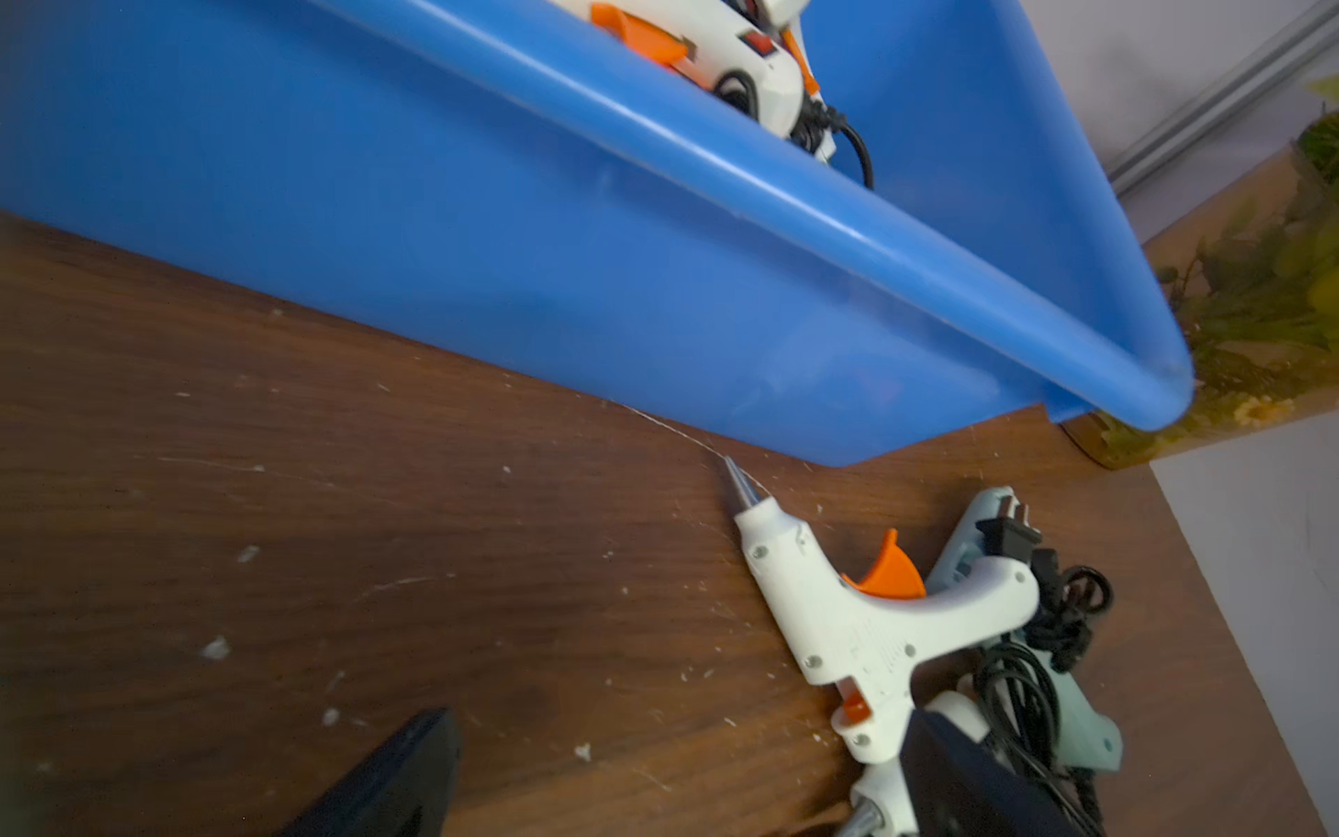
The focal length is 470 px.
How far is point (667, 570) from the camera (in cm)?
18.7
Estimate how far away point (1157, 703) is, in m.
0.306
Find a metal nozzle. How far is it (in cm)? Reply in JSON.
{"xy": [746, 492], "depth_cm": 19.9}
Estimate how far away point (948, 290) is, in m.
0.105
